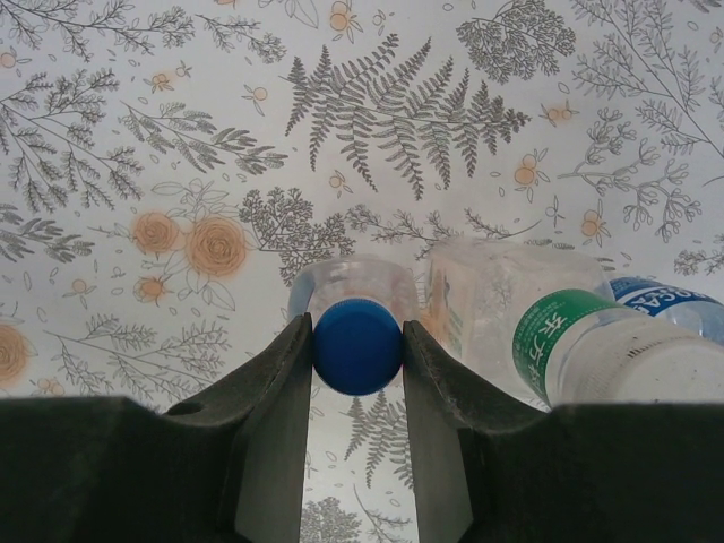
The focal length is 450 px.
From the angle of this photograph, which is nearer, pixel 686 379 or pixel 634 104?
pixel 686 379

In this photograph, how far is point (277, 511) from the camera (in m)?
0.09

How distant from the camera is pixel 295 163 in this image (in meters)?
0.29

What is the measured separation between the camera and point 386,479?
324 millimetres

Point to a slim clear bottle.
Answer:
(345, 284)

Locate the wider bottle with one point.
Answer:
(498, 300)

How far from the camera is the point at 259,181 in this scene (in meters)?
0.29

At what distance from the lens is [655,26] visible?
0.932 ft

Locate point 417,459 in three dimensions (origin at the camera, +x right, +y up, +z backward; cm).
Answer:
(1.3, -4.7, -11.0)

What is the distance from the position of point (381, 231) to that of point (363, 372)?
6.59 inches

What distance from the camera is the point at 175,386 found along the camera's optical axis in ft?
1.02

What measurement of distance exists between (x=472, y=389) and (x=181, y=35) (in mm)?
293

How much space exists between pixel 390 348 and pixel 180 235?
20.9cm

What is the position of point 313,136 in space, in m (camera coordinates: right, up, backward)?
(-0.033, 0.087, -0.290)

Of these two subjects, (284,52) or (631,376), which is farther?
(284,52)

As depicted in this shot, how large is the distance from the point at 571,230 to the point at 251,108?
228mm

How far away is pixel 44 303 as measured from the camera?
0.30m

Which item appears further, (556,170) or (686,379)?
(556,170)

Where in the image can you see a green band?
(556, 337)

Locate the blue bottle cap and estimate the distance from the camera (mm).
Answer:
[358,345], 141 mm

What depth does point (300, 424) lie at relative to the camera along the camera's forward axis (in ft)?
0.38
